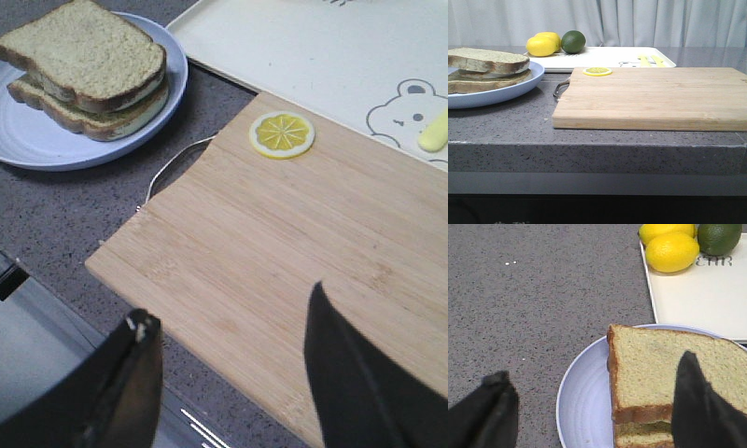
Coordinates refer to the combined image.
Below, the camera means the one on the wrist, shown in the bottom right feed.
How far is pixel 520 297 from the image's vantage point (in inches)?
20.93

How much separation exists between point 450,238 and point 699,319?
16.78 inches

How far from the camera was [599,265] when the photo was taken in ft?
1.952

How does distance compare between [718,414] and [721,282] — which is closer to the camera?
[718,414]

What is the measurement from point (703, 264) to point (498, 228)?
35.5cm

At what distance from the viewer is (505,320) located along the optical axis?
19.47 inches

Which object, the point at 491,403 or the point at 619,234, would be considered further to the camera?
the point at 619,234

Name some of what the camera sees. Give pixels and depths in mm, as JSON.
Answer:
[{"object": "sandwich", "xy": [653, 374], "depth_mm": 346}, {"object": "light blue plate", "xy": [586, 418], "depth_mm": 376}]

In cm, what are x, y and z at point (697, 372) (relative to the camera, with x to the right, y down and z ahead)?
(2.7, 1.0, 10.7)

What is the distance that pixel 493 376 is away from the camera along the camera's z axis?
0.104 m

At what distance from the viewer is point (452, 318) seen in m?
0.497

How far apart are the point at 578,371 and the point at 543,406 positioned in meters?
0.048

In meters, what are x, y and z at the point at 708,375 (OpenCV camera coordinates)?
(0.100, 0.036, 0.354)

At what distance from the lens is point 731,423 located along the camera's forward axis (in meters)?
0.086

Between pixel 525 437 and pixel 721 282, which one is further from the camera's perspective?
pixel 721 282

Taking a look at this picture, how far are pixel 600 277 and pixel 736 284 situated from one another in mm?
195

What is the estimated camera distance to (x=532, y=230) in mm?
674

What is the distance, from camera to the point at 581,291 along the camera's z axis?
543 mm
